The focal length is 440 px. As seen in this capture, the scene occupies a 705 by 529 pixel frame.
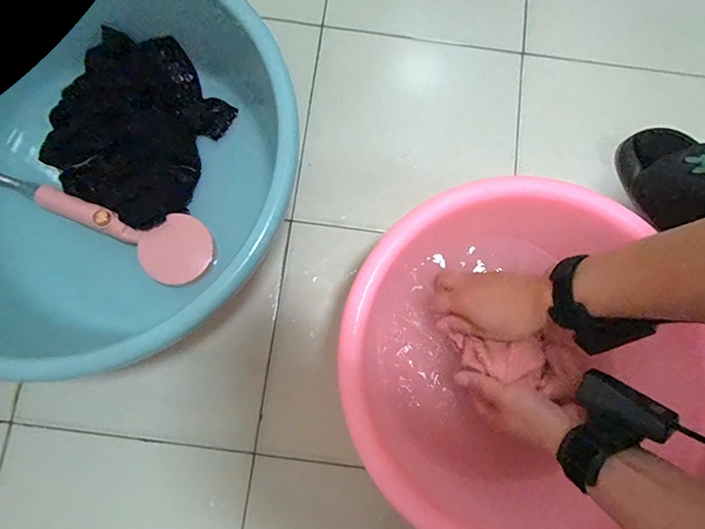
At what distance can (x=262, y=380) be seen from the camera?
1.842 feet

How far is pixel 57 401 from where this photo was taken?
505 mm

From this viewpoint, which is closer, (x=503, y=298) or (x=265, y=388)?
(x=503, y=298)

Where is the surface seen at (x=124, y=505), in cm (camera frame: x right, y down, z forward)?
(-30.5, 32.3, 59.1)

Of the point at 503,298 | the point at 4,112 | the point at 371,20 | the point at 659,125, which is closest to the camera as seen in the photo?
the point at 503,298

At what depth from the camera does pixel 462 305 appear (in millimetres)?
485

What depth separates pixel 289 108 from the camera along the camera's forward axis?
44.4 centimetres

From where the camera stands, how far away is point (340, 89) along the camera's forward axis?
61.1 centimetres

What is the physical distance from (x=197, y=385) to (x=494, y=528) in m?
0.363

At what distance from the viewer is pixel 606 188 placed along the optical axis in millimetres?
606

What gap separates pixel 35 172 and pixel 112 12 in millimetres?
225

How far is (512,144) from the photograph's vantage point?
2.059 feet

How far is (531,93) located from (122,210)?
1.897 ft

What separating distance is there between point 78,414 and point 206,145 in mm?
363

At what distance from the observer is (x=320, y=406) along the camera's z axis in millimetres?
560

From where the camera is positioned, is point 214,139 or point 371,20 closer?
point 214,139

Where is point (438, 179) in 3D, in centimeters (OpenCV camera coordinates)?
(11.8, -11.7, 60.8)

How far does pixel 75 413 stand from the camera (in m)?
0.513

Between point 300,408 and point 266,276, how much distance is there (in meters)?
0.174

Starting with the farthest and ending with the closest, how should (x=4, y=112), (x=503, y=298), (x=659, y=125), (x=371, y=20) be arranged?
(x=371, y=20) > (x=659, y=125) > (x=4, y=112) > (x=503, y=298)

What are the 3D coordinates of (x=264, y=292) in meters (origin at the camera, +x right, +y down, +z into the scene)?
(-0.115, 0.037, 0.576)

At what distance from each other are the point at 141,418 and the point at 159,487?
0.138m

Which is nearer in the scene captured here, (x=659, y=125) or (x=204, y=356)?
(x=204, y=356)
